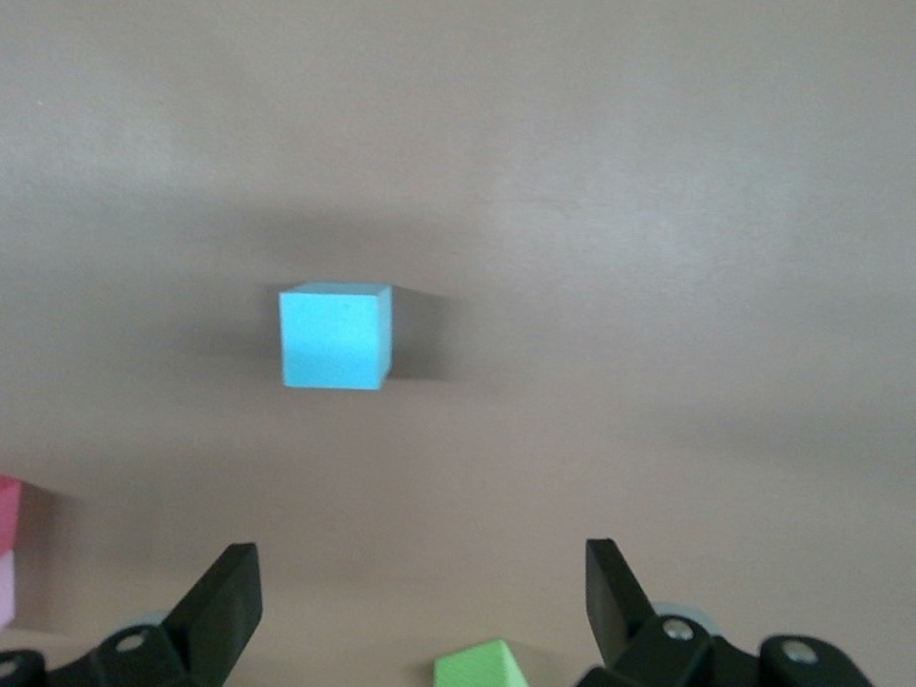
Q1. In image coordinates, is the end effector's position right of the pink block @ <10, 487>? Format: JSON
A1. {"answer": true}

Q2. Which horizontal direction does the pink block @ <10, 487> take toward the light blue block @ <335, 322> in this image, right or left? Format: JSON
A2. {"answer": "right"}

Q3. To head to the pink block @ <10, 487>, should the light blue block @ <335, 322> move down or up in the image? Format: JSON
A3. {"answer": "down"}

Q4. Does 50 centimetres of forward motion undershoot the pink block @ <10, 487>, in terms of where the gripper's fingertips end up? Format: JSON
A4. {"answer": false}

